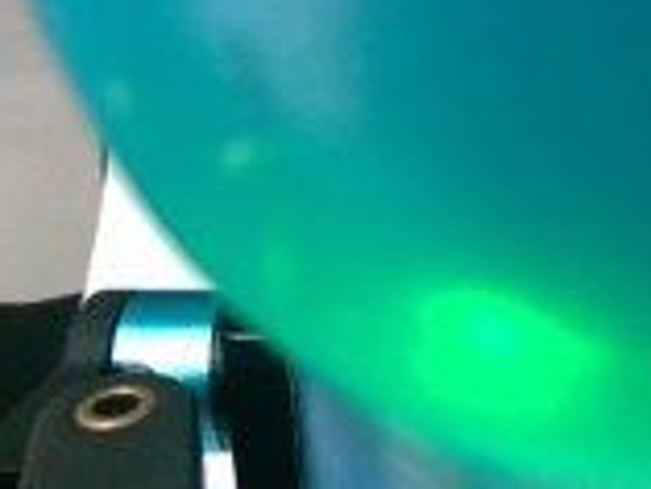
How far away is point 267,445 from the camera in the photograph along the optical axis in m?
0.101

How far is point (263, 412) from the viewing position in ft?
0.329

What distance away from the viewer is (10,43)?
149.5 cm

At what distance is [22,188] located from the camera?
1.276 metres

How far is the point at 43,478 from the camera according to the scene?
0.236 feet

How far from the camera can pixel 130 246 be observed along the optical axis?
1.035ft

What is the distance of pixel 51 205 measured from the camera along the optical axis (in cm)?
124.5

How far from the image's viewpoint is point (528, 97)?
43 millimetres

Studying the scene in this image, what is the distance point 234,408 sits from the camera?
10.0 centimetres
